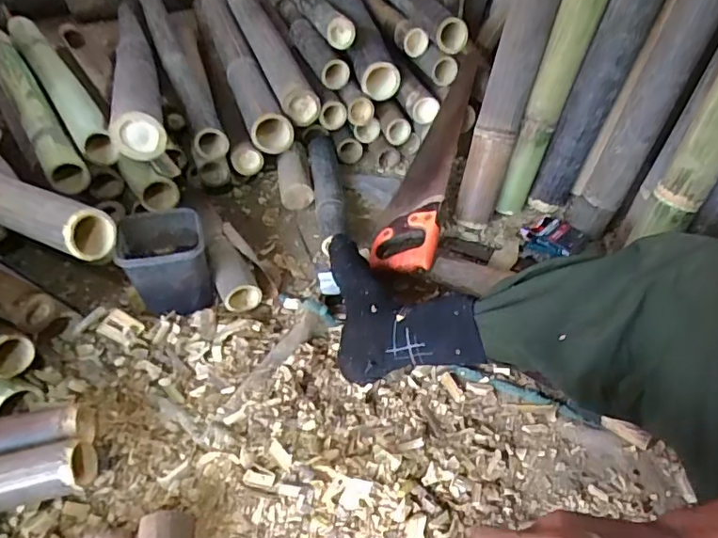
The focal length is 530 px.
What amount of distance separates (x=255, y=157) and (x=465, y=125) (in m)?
0.385

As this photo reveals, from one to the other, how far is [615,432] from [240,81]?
911mm

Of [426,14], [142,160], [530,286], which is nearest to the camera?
[530,286]

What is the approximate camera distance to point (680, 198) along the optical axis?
2.258ft

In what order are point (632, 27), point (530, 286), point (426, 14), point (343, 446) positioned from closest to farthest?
point (530, 286)
point (343, 446)
point (632, 27)
point (426, 14)

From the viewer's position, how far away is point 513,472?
0.609 meters

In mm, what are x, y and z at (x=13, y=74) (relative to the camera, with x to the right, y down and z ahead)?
(-629, -351, 1124)

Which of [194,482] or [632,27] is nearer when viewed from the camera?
[194,482]

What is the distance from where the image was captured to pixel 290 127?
38.28 inches

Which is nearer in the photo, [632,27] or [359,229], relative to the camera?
[632,27]

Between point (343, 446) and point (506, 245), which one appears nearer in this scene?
point (343, 446)

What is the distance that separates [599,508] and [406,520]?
0.743 feet

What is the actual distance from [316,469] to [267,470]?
5.9 cm

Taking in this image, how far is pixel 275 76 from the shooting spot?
1.045 m

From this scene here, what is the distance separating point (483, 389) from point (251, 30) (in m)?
0.937

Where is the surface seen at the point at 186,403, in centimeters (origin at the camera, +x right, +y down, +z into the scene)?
(-22.0, 17.9, 71.1)

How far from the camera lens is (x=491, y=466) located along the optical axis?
0.612 meters

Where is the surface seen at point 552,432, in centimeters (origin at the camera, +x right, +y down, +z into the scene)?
(25.2, 21.1, 64.4)

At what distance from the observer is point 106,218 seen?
2.313ft

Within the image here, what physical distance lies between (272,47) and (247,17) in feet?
0.789

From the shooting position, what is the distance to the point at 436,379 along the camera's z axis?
0.715 m

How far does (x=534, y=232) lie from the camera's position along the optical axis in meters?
0.900

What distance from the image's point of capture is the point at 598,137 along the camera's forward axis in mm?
862
